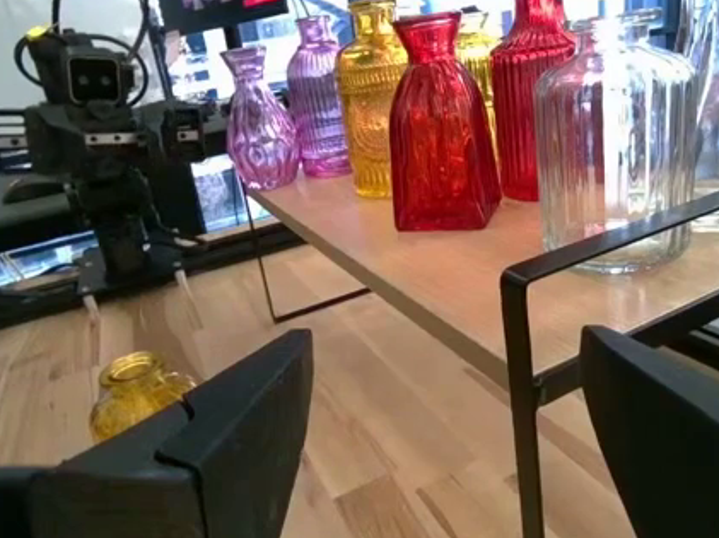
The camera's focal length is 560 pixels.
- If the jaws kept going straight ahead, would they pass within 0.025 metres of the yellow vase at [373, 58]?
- no
